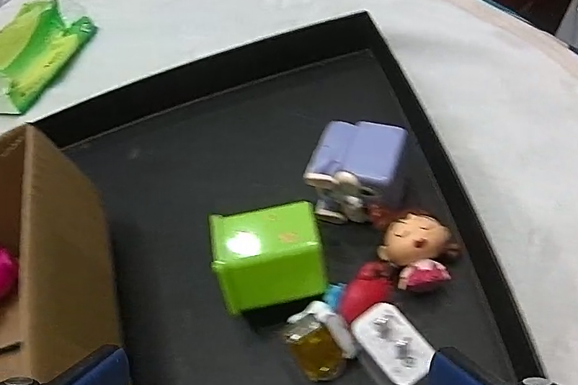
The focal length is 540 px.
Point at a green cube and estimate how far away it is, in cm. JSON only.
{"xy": [269, 257], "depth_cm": 24.2}
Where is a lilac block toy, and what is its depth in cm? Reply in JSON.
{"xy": [359, 166], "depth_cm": 26.4}
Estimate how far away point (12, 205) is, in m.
0.299
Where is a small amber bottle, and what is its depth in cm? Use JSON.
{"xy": [316, 343], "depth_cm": 24.0}
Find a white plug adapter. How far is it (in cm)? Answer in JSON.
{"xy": [396, 347], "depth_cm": 20.9}
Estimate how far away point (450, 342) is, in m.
0.244
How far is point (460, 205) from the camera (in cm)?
26.1
